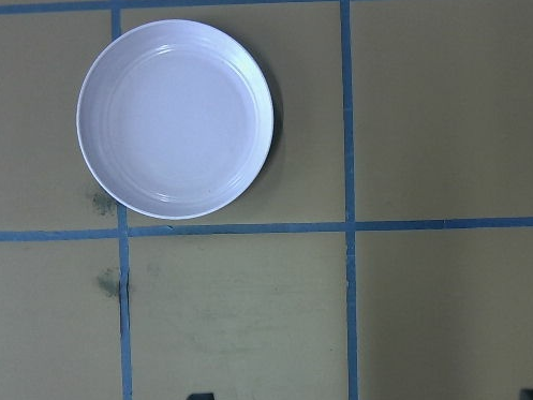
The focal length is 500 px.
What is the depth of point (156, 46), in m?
0.506
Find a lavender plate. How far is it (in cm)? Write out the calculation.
Position in the image: (174, 119)
Endpoints: (125, 207), (225, 32)
Size in pixels = sqrt((225 - 125)**2 + (207 - 32)**2) = 202 px
True size ~ 20.1 cm
Depth = focal length * true size / size in pixels = 500 * 20.1 / 202 = 49.8 cm
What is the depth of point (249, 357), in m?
0.523
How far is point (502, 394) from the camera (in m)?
0.516
